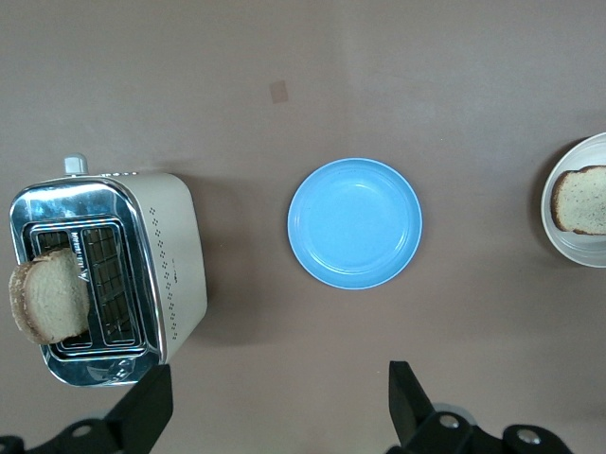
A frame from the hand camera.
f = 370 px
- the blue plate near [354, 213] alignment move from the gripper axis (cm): 8 to the right, 5 up
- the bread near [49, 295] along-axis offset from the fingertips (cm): 22
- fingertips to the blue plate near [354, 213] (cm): 41
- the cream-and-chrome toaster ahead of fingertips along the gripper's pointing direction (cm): 24
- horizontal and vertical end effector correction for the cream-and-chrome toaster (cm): 18 to the left, 5 up
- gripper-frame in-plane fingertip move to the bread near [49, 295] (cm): 27 to the left, 3 down
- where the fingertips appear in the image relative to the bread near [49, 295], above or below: below
